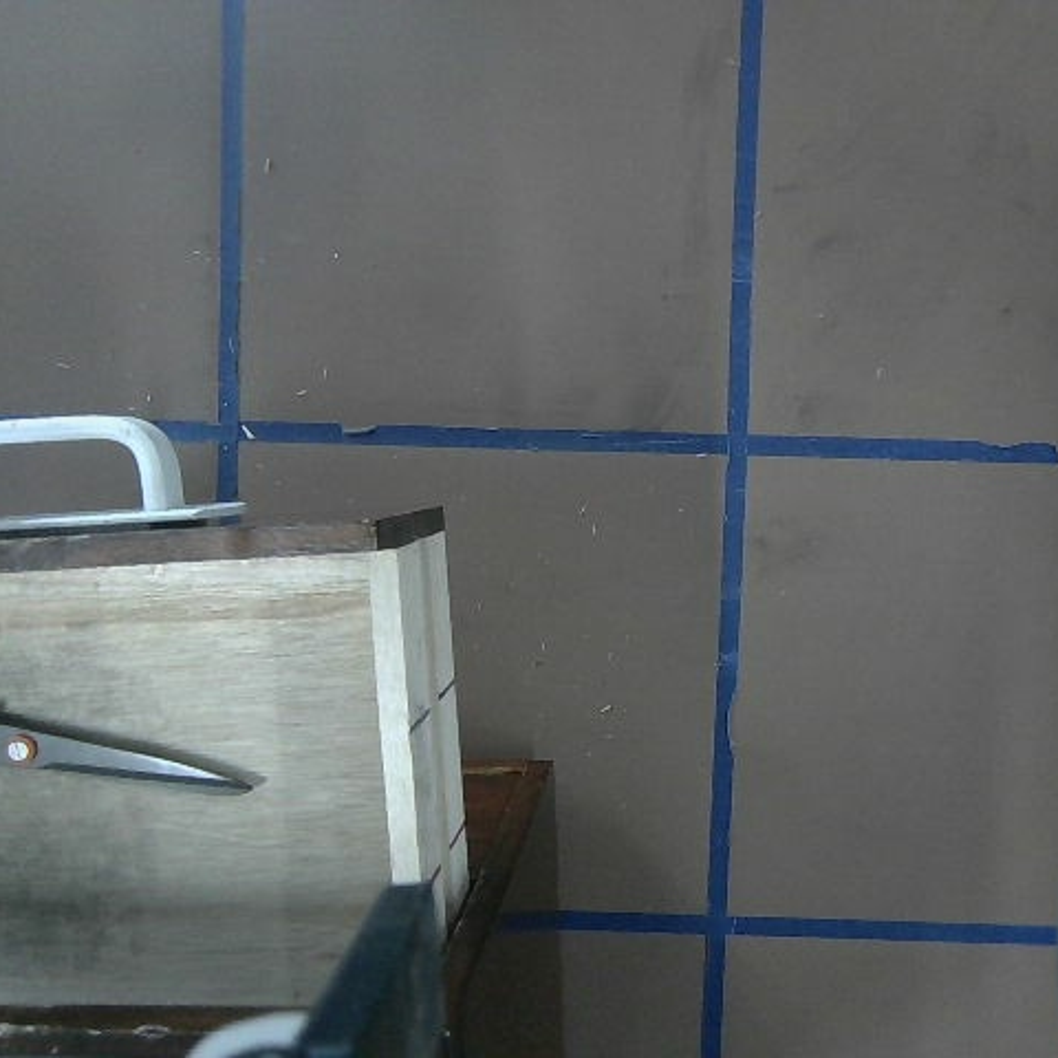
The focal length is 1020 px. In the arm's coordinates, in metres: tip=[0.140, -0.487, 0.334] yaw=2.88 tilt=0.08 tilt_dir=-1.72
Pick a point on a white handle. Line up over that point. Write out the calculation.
White handle: pixel (159, 452)
Going straight down, the gripper lands at: (704, 636)
Error right in the image ~ -0.236 m
Error up in the image ~ 0.092 m
Image right, in the arm's axes = (cos(yaw), sin(yaw)) = (cos(2.88), sin(2.88)) = (-0.966, 0.259)
Image up, in the arm's axes = (-sin(yaw), cos(yaw)) = (-0.259, -0.966)
Move = error right * image right + error up * image up = -0.236 * (-0.966, 0.259) + 0.092 * (-0.259, -0.966) = (0.204, -0.150) m
Target = tip + move = (0.140, -0.487) + (0.204, -0.150) = (0.344, -0.637) m
Length of the move = sqrt(0.204**2 + (-0.150)**2) = 0.253 m
Lined up to begin with (within 0.02 m)? 0.253 >= 0.02, so no
